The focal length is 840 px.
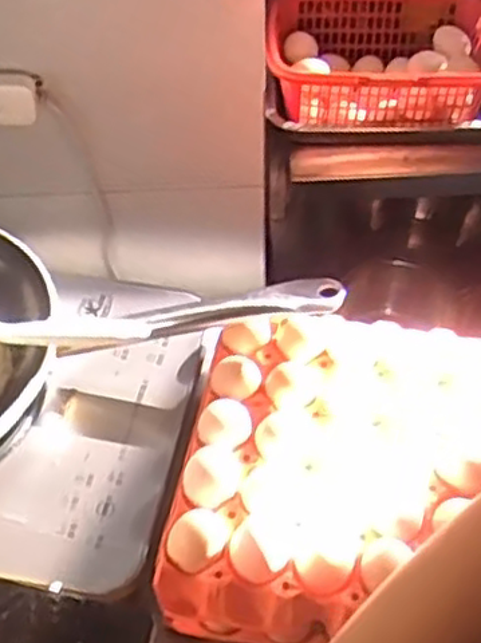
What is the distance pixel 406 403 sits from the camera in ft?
2.350

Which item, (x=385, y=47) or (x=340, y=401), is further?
(x=385, y=47)

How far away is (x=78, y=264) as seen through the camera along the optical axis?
114.7 centimetres

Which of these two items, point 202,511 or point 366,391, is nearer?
point 202,511

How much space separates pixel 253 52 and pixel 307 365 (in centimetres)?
41.1

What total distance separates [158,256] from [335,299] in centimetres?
48.5

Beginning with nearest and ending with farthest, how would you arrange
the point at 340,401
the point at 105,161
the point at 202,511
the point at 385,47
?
the point at 202,511
the point at 340,401
the point at 105,161
the point at 385,47

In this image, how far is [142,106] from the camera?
38.44 inches

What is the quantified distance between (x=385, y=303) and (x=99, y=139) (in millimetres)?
732

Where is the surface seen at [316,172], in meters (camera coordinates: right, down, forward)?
(0.098, -0.192, 1.072)

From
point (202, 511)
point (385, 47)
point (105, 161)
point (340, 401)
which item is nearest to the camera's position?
point (202, 511)

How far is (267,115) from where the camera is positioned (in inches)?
39.65

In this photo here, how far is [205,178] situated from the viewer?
41.27 inches

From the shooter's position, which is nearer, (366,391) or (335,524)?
(335,524)

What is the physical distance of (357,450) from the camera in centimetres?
68.7

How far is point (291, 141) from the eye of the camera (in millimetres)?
1067

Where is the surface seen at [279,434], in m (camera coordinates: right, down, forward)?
(0.032, 0.091, 0.682)

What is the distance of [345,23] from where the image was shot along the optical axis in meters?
1.078

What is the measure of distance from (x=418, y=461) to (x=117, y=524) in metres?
0.244

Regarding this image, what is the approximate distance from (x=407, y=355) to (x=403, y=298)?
821 millimetres

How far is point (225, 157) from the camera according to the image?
3.376 ft

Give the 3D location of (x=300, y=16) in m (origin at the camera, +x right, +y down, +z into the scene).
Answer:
(0.078, -0.396, 1.076)

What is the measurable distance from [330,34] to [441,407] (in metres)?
0.586
